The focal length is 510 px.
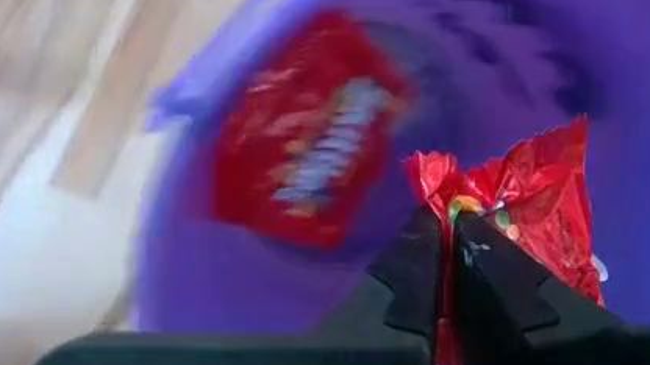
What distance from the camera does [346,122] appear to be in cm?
18.2

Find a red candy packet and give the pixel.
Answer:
(539, 201)

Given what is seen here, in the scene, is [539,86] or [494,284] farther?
[539,86]

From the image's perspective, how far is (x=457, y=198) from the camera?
0.102 meters

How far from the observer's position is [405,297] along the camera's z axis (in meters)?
0.067

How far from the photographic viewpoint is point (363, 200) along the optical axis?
19.9 centimetres

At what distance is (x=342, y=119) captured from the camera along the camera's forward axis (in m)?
0.181

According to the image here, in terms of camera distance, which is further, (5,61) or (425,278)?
(5,61)

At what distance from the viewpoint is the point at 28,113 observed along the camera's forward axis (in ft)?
0.599

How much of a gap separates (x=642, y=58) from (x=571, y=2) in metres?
0.025

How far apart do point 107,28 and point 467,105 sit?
5.10 inches

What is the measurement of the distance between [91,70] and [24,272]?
7.7 cm

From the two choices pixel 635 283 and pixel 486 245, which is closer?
pixel 486 245

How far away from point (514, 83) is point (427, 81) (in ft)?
0.107

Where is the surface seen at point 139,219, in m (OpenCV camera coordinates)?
(-0.068, 0.013, 0.203)

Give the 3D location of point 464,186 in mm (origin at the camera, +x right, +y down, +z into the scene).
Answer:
(29, 1, 104)

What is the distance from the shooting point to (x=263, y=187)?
181 mm

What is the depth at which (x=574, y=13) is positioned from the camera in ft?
0.410
